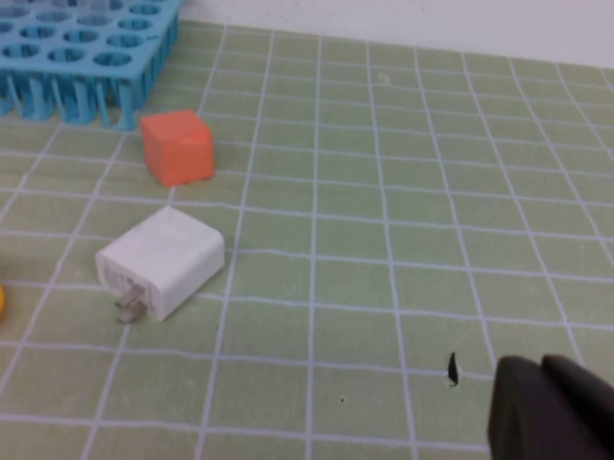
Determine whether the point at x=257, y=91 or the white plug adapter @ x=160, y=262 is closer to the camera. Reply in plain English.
Should be the white plug adapter @ x=160, y=262.
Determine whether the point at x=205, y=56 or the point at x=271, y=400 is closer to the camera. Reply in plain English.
Should be the point at x=271, y=400.
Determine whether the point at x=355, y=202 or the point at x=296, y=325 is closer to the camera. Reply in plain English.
Should be the point at x=296, y=325.
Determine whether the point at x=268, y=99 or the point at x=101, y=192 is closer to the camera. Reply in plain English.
Should be the point at x=101, y=192.
